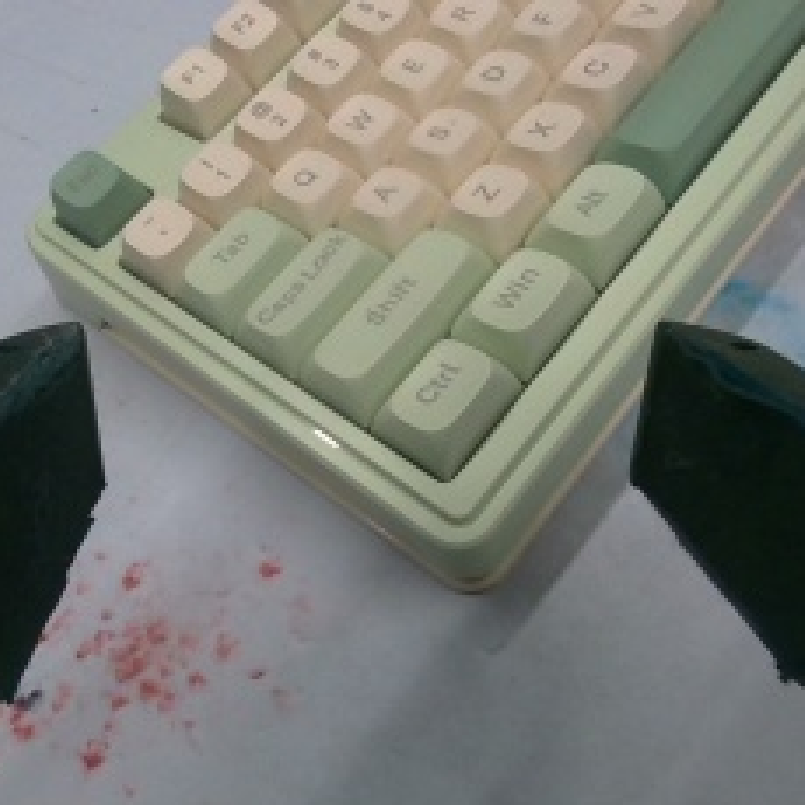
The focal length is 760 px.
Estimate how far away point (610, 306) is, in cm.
13.8
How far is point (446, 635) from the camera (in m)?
0.140
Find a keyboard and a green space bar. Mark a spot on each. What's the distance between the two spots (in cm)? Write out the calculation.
Keyboard: pixel (386, 232), depth ≈ 15.3 cm
Green space bar: pixel (677, 127), depth ≈ 14.4 cm
Difference across the image ≈ 5.8 cm
Depth difference = 15.3 − 14.4 = 0.9 cm
Distance = √(difference across the image² + depth difference²) = √(5.8² + 0.9²) = 5.9 cm
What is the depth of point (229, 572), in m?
0.160
